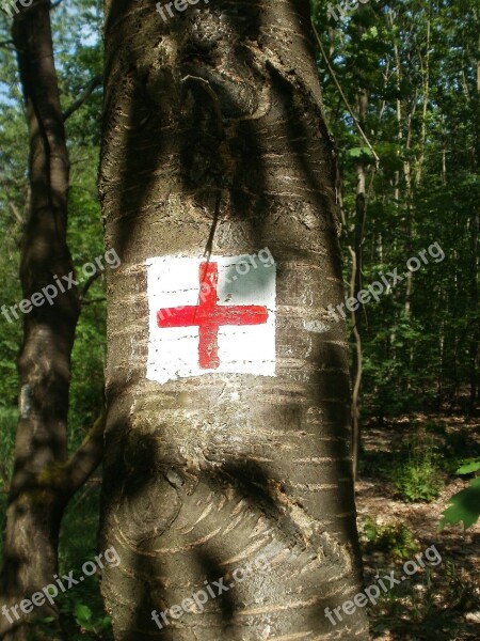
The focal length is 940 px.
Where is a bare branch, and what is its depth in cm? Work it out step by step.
Position in the image: (85, 457)
Opposite edges: (67, 495), (106, 415)
Size in the image = √((106 - 67)² + (495 - 415)²) = 89 px
True size ≈ 14.7 cm
Depth = focal length · true size / size in the image = 940 · 14.7 / 89 = 155.3 cm
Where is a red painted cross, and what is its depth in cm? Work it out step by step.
Position in the image: (210, 316)
Opposite edges: (159, 326), (265, 307)
Size in the image = √((265 - 159)² + (326 - 307)²) = 108 px
True size ≈ 8.9 cm
Depth = focal length · true size / size in the image = 940 · 8.9 / 108 = 77.5 cm
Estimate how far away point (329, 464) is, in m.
0.79
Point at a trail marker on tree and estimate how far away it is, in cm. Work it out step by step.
Position in the image: (210, 316)
Opposite edges: (149, 322), (274, 312)
Size in the image = √((274 - 149)² + (322 - 312)²) = 125 px
True size ≈ 10.4 cm
Depth = focal length · true size / size in the image = 940 · 10.4 / 125 = 78.2 cm
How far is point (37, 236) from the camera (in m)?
1.81
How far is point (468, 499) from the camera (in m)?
1.02
